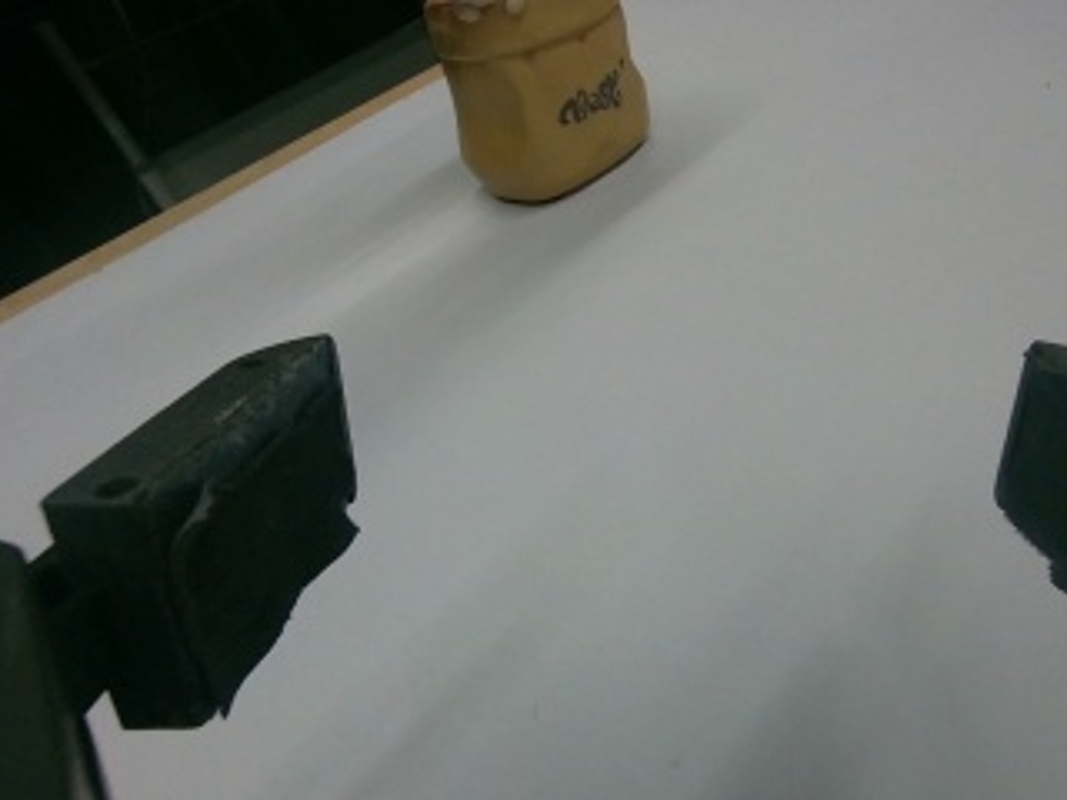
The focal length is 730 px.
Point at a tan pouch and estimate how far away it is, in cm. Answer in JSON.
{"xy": [538, 61], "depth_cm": 26.9}
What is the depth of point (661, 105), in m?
0.35
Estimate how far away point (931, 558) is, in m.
0.15
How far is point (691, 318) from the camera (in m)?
0.23
